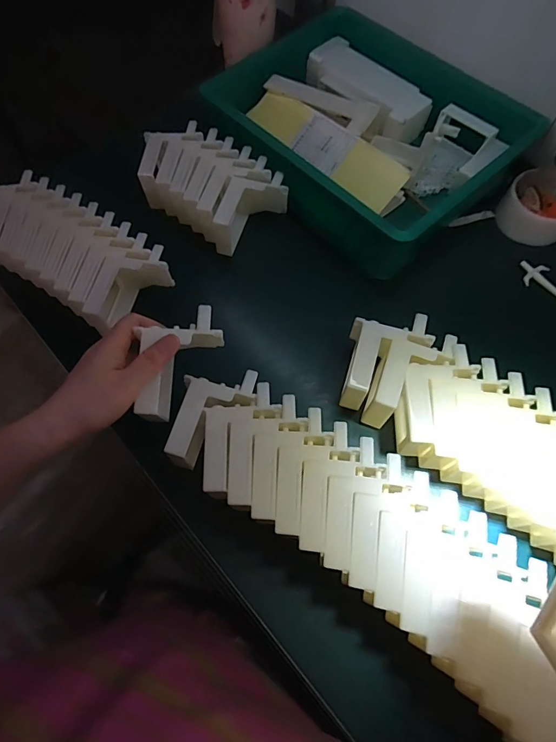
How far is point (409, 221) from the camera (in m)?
0.513
